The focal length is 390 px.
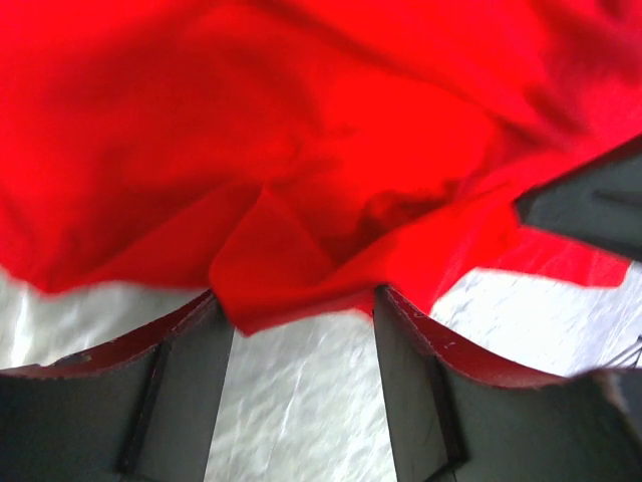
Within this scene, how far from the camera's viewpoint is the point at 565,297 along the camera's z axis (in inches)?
15.00

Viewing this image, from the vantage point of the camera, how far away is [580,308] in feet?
1.364

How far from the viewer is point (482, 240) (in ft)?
0.824

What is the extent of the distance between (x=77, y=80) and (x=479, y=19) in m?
0.168

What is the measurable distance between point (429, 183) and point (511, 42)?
79 millimetres

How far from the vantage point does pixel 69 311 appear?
0.439 ft

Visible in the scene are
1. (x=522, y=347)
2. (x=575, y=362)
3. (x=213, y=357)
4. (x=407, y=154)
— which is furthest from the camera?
(x=575, y=362)

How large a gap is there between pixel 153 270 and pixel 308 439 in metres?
0.149

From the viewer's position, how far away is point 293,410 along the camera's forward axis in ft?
0.707

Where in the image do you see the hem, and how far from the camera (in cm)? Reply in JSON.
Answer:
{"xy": [291, 291], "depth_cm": 15.3}

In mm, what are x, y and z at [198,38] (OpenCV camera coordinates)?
(-39, -65, 124)

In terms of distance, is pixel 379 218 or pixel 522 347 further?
pixel 522 347

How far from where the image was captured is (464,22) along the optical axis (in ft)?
0.574

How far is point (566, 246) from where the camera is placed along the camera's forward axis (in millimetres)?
333

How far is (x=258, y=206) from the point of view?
153 millimetres

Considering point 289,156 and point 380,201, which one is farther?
point 380,201

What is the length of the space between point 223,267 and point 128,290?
3.5 centimetres

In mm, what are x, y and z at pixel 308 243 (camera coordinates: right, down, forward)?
(-5, 0, 166)
